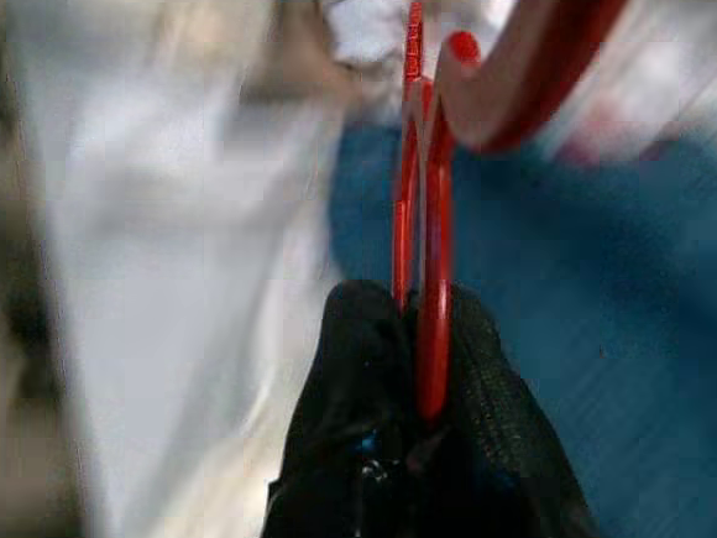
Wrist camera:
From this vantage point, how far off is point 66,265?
22.6 cm.
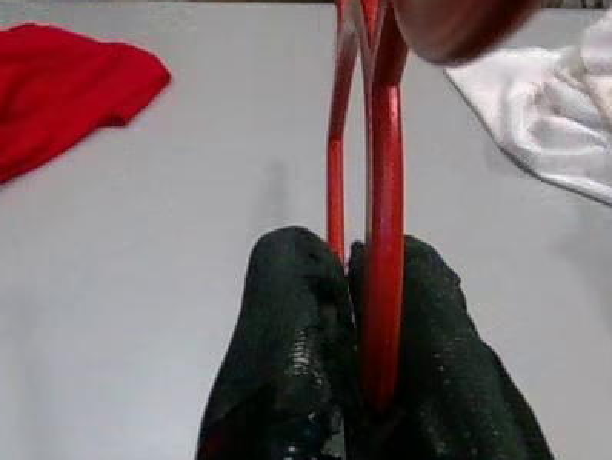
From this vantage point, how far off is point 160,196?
38.4 cm.
